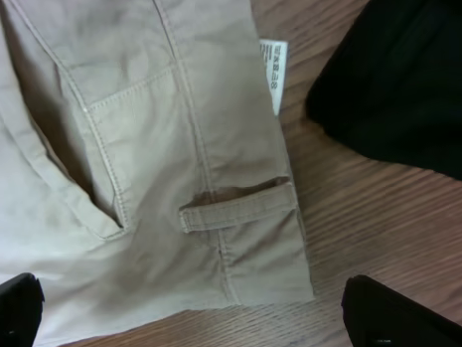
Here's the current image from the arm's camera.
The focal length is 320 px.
How far does the white label located at (272, 71) sit from the gripper fingertips? Use a full sentence. The gap between the jaw tips and the white label located at (272, 71) is about 13.5 cm.
How deep is the black garment located at (423, 86) relative to the fingertips, in the gripper's pointing direction? Use a full sentence. To be level with the black garment located at (423, 86), the gripper must still advance 10.1 cm.
Which direction and how far sideways to align the fingertips with the black garment located at (423, 86)? Use a full sentence. With respect to the gripper tips, the lateral displacement of the black garment located at (423, 86) is 12.1 cm to the right.
you need to point at the black garment located at (423, 86) - up or down in your camera picture? Use a full sentence. Aiming the end effector at the black garment located at (423, 86) requires, in the camera image, a move up.
